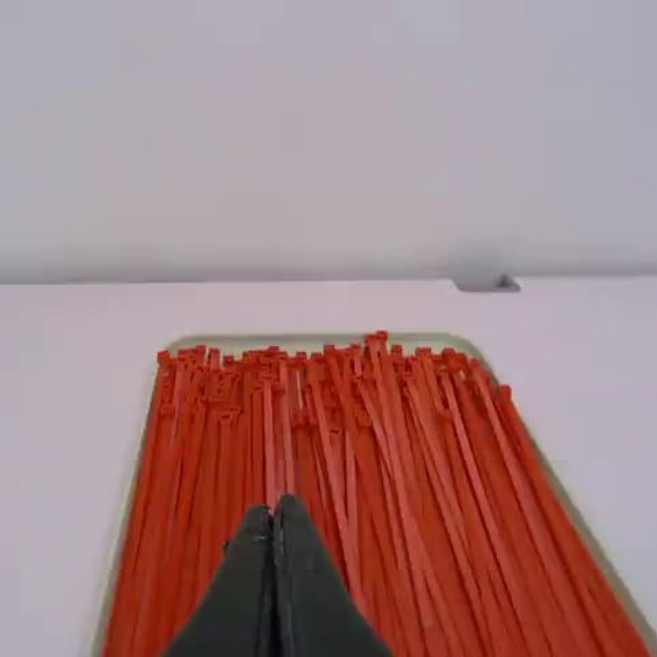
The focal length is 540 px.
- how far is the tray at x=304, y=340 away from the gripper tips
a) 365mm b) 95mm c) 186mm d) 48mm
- a)
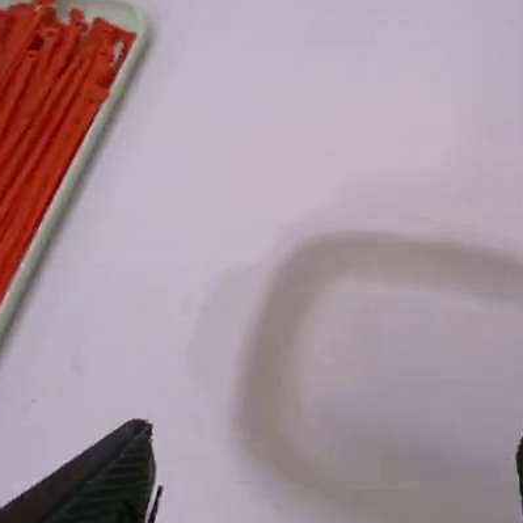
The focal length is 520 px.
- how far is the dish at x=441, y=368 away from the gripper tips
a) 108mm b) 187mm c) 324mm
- b)
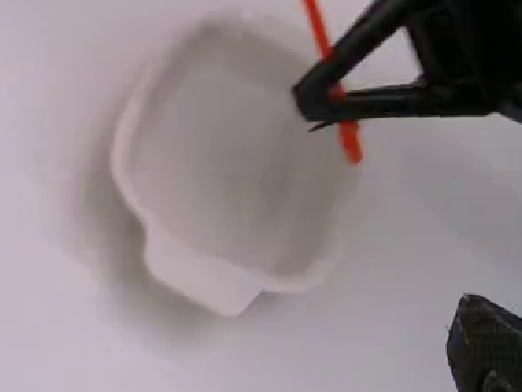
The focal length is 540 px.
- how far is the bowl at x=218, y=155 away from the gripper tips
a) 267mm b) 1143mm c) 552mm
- a)
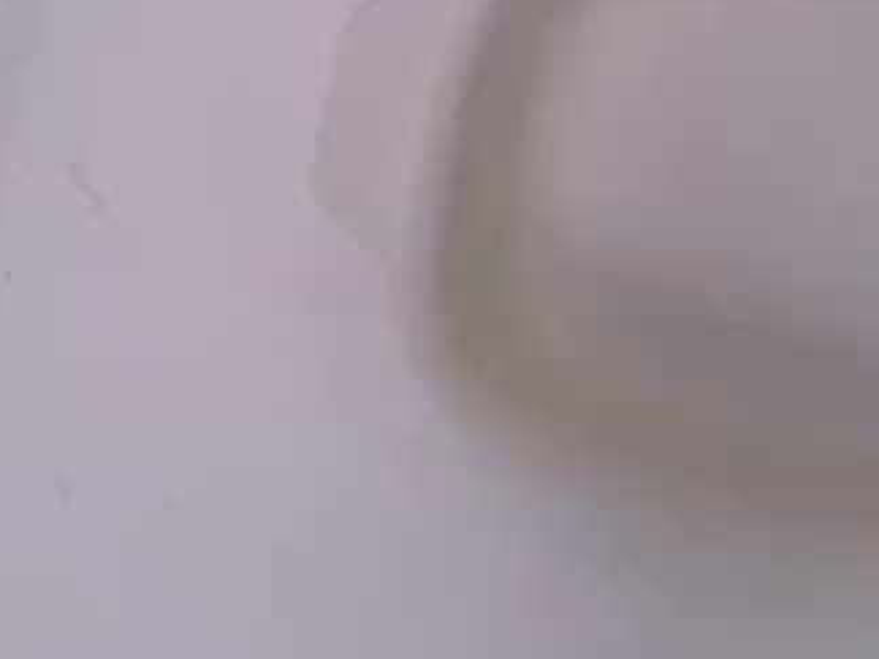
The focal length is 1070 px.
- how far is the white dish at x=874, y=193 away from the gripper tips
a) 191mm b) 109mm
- a)
